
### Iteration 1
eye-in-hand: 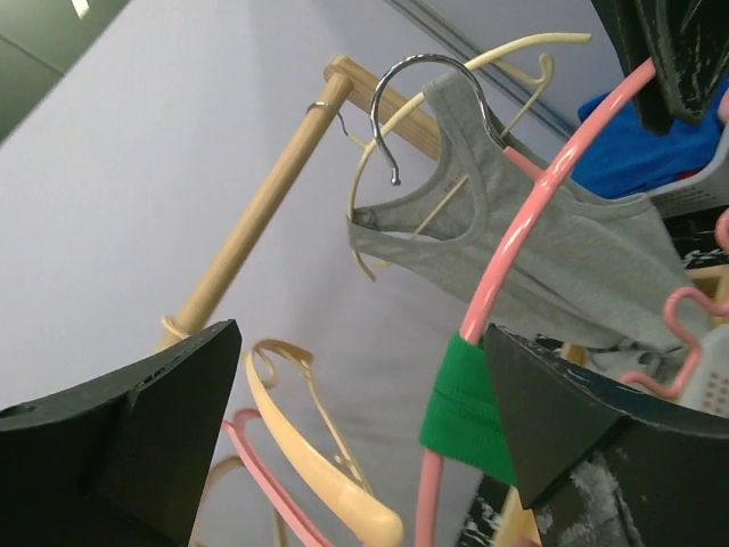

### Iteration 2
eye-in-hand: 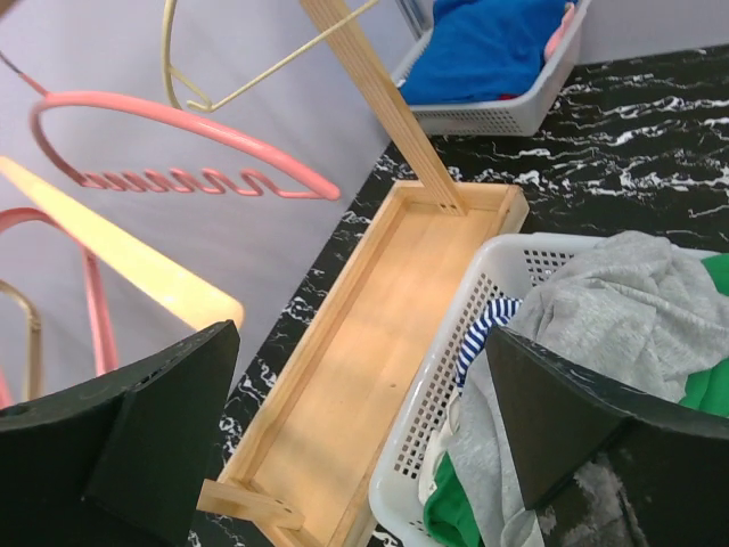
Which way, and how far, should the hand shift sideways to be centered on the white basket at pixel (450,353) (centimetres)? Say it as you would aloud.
Ten centimetres right
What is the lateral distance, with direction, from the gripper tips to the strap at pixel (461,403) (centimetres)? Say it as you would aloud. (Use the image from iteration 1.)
Four centimetres right
